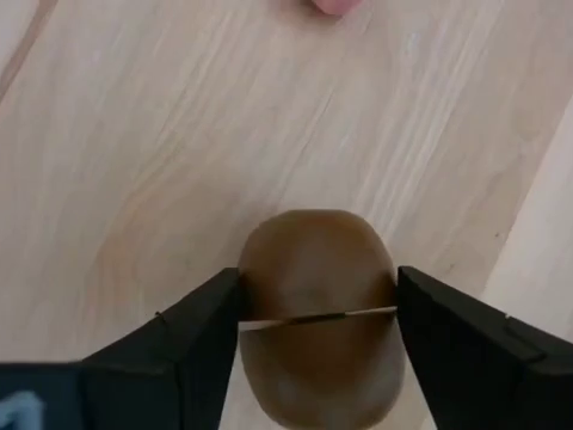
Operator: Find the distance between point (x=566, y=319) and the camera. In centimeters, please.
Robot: 16.8
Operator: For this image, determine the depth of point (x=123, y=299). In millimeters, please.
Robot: 127
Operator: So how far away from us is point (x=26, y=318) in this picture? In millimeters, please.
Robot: 120
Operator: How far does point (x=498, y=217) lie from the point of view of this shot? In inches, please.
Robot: 6.2
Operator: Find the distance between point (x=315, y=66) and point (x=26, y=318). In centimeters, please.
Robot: 12.8
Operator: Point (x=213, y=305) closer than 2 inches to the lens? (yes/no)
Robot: no
